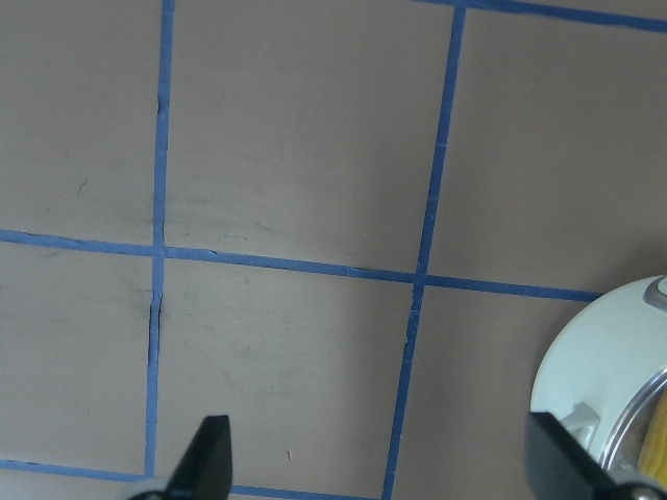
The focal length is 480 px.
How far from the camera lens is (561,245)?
43.5 centimetres

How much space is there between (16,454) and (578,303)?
56.7 cm

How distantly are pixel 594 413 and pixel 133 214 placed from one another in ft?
1.32

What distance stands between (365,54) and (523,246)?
0.22 m

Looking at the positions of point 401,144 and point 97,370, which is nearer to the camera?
point 401,144

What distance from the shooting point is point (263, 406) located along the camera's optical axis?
46.7 cm

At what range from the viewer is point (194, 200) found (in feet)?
1.40

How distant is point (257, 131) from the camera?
1.361 ft

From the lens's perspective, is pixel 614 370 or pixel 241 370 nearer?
pixel 614 370

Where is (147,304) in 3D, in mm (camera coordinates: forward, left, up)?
(446, 176, -51)

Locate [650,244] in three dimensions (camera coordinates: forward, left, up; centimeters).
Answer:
(43.5, -28.3, 0.4)

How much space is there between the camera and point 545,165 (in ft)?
1.38

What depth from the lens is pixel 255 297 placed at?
0.45m

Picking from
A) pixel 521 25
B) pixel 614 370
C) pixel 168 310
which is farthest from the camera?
pixel 168 310

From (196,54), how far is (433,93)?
0.660 feet

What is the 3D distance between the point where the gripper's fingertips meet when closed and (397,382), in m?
0.31

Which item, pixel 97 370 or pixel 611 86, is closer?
pixel 611 86

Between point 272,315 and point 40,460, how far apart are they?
283mm

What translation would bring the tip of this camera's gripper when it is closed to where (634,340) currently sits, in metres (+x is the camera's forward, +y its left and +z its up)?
(0.189, -0.204, -0.008)

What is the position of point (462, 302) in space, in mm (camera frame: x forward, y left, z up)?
(446, -115, -50)

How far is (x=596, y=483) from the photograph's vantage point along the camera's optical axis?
10.9 cm

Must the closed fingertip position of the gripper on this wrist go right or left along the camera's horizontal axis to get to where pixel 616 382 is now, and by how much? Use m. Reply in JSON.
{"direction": "right", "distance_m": 0.184}

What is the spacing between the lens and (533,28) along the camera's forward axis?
0.40 meters

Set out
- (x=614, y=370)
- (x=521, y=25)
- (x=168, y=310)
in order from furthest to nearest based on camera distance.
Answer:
(x=168, y=310) → (x=521, y=25) → (x=614, y=370)

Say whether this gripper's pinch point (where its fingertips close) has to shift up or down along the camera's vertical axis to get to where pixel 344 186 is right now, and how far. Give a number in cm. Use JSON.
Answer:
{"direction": "up", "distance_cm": 11.3}

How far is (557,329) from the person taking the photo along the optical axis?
0.45m

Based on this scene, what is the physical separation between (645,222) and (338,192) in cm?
27.7
